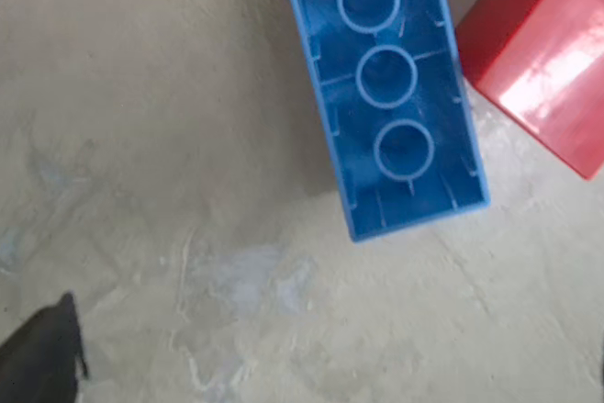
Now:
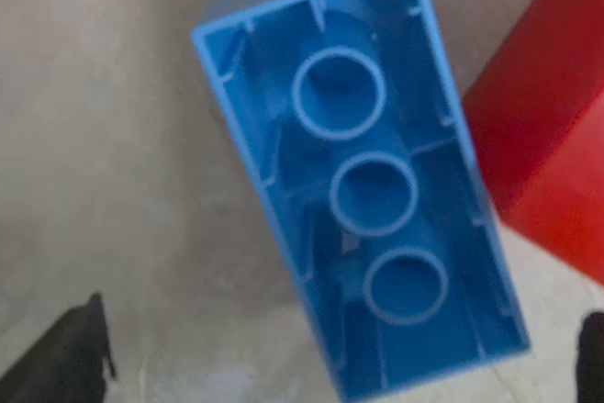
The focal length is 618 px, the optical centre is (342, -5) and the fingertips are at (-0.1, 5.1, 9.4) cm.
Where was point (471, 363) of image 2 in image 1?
[447, 213]
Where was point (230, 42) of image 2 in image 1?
out of view
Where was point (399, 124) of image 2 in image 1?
[406, 32]
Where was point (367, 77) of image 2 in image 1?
out of view
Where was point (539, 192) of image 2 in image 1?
[498, 70]
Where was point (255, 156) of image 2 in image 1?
[308, 38]
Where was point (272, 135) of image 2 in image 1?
[317, 34]
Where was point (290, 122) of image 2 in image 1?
[333, 19]
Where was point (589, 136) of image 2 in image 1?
[532, 35]
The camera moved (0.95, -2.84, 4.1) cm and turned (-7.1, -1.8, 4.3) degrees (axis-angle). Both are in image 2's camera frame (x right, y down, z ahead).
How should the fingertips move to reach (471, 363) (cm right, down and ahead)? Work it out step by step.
Match in image 1: (447, 213)
Lens distortion: small
Without the rotation = (447, 213) rotated by (7.1, 1.8, -4.3) degrees = (476, 122)
Shift in y = 122 - 363 = -241 px
Pixels from centre = 122 - (-5) = 127 px
Depth = (focal length * move down - pixels from centre * move ahead) / shift = (618 * (-2.84) - 127 * 4.1) / (-241) = (-1755.12 - 520.7) / (-241) = -2275.82 / (-241) = 9.4 cm
Right of the camera: about 2.0 cm
Down from the camera: about 5.3 cm
From the fingertips = (right, down, depth) - fingertips = (2.0, 5.3, 9.4) - (-0.1, 5.1, 9.4) = (2.1, 0.2, 0.0) cm
Is that point where the fingertips would close? maybe
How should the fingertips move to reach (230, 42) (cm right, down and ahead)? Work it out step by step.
Match in image 1: out of view, so can't triangulate
Depth by eye: about 9.0 cm
Right of the camera = (x - centre x) * depth / focal length = (230 - 342) * 9.0 / 618 = -1.6 cm
Down from the camera = (y - centre y) * depth / focal length = (42 - (-5)) * 9.0 / 618 = 0.7 cm
From the fingertips = (right, down, depth) - fingertips = (-1.6, 0.7, 9.0) - (-0.1, 5.1, 9.4) = (-1.5, -4.4, -0.4) cm
Is that point where the fingertips would close? no
